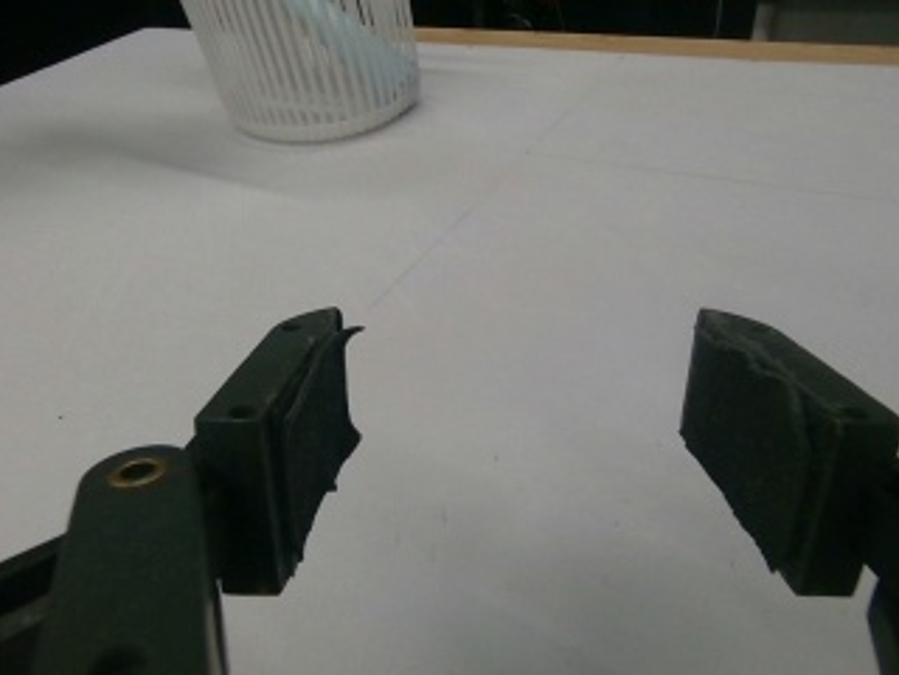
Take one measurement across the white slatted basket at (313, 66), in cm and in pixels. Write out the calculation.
Physical size ≈ 11.5 cm
Edges: (212, 70), (417, 70)
Apparent size = 417 − 212 = 205 px
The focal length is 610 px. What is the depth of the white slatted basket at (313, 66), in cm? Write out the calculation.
Depth = focal length × physical size / apparent size = 610 × 11.5 / 205 = 34.2 cm
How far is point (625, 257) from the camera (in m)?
0.236
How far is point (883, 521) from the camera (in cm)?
7.0
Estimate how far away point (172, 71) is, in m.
0.494
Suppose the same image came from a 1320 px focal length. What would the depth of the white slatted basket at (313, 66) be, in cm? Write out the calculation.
Depth = focal length × physical size / apparent size = 1320 × 11.5 / 205 = 74.0 cm
